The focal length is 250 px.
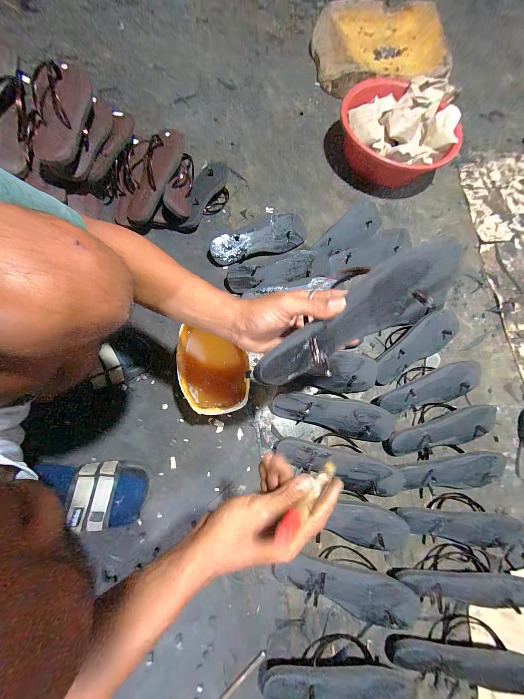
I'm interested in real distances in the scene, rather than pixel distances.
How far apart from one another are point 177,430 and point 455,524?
57.4cm

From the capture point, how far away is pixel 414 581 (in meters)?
0.443

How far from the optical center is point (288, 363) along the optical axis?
29.4 centimetres

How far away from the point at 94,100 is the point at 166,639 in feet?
3.574

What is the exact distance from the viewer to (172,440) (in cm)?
50.8

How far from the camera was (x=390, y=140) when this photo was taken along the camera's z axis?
71.5cm

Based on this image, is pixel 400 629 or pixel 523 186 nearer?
pixel 400 629

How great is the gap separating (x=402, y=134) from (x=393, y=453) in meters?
0.858

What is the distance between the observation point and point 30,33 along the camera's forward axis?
2.930 feet

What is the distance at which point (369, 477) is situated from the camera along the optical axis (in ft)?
1.582

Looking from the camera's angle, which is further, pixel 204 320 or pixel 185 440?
pixel 185 440

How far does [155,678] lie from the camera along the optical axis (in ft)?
1.343

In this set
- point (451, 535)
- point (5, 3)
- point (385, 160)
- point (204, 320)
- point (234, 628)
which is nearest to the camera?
point (204, 320)

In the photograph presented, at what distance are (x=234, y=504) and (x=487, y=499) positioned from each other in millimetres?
619

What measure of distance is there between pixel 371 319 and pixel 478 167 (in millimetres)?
678

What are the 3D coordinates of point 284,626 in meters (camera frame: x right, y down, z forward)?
(0.039, 0.492, 0.437)

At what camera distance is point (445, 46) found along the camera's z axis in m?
0.937

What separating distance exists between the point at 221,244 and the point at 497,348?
2.484 ft

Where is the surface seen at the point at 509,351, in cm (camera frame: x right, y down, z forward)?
(63.9, 0.6, 63.5)

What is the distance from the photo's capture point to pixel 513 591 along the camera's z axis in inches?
16.82

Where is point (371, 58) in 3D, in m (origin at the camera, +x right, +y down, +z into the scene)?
(0.386, -1.022, 0.864)

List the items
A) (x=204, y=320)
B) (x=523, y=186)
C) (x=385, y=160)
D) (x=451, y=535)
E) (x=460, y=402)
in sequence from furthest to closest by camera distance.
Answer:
(x=523, y=186)
(x=385, y=160)
(x=460, y=402)
(x=451, y=535)
(x=204, y=320)

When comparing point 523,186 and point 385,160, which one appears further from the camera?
point 523,186
